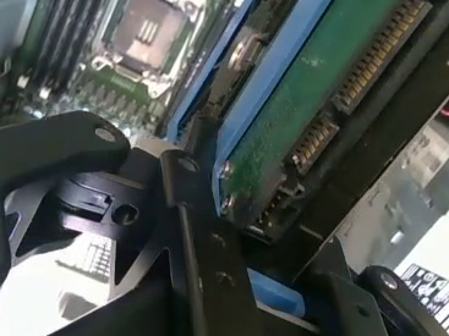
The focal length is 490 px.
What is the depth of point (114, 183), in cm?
10.5
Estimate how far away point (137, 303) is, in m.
0.081
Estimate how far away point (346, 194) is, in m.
0.103
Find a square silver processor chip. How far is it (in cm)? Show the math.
Location: (151, 26)
Edges: (120, 20), (172, 44)
Apparent size = √((172 − 120)² + (44 − 20)²) = 57 px
True size ≈ 5.0 cm
Distance = focal length × true size ÷ apparent size = 490 × 5.0 ÷ 57 = 43.0 cm
